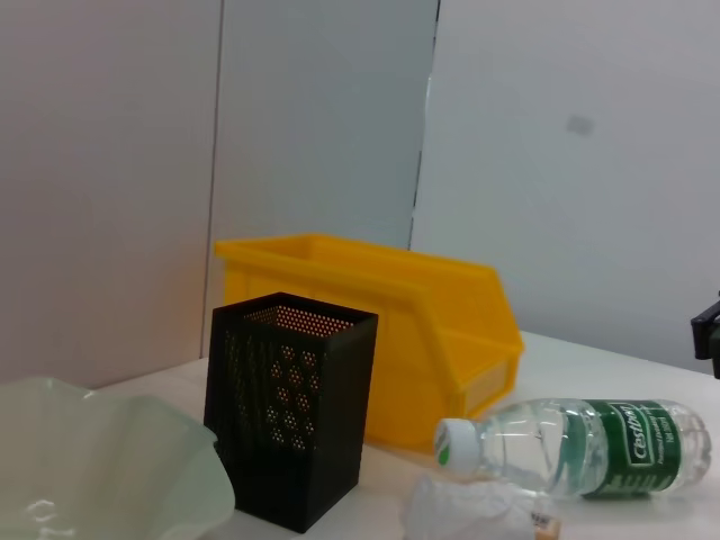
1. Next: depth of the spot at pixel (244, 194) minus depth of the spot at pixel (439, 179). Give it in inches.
-12.3 inches
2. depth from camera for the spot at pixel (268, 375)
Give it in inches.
14.5 inches
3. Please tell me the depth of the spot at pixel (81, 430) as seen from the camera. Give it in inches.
14.8 inches
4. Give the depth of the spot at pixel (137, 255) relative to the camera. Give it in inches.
21.9 inches
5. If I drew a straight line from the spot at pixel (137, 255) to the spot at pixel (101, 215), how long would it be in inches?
2.0 inches
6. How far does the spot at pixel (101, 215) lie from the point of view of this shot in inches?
20.4 inches
